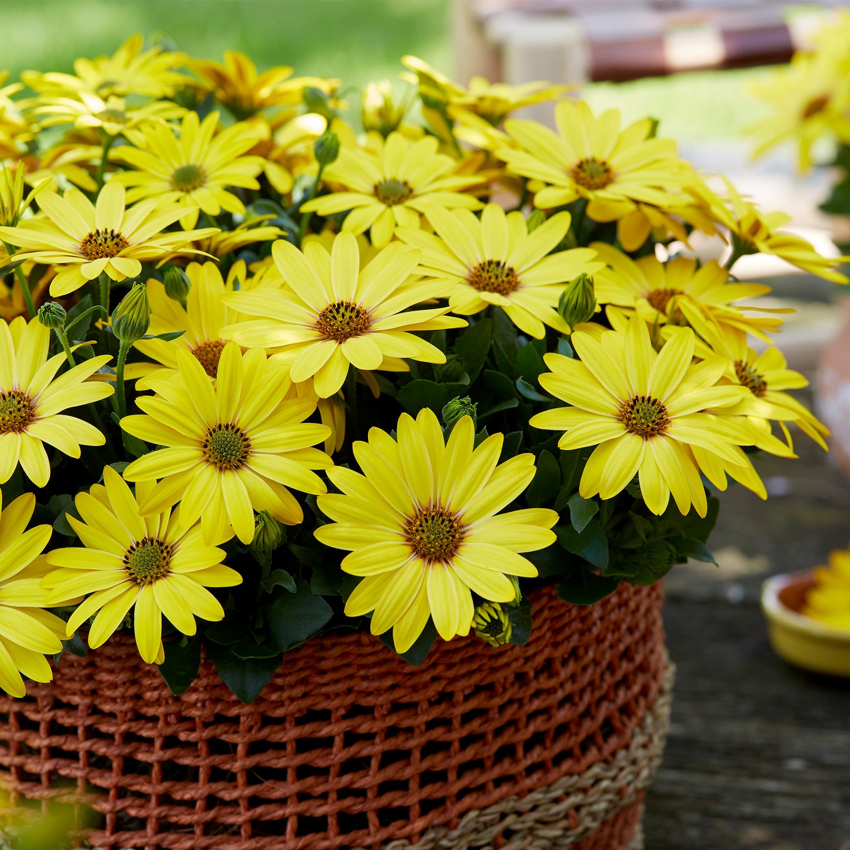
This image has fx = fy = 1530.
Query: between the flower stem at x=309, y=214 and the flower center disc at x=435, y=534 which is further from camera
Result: The flower stem.
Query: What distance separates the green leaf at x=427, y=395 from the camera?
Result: 40.0 cm.
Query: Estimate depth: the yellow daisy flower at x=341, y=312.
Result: 39.4 cm.
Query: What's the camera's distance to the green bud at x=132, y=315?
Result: 37.9 cm.
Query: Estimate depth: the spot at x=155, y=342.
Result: 39.6 cm.
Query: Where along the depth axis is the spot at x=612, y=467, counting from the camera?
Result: 37.9 cm.
